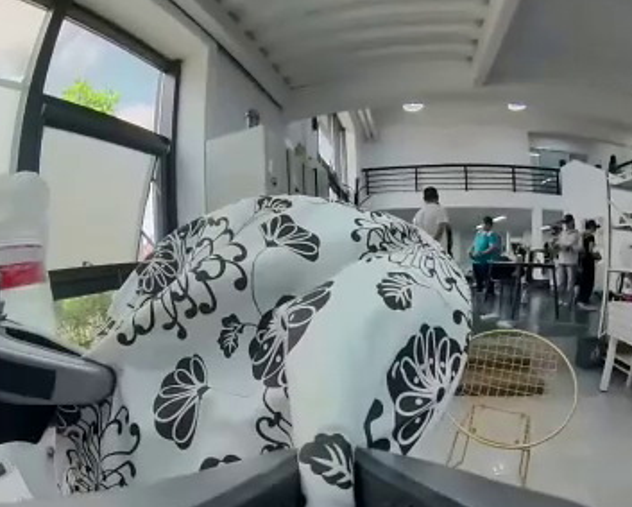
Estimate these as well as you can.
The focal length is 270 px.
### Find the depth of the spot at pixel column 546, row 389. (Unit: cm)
154.6

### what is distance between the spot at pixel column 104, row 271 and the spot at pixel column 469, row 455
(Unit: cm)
219.5

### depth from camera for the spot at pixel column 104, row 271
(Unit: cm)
126.3

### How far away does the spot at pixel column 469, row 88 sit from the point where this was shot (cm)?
220.8

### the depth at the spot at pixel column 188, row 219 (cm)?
169.9

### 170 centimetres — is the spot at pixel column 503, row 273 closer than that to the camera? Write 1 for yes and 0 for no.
0

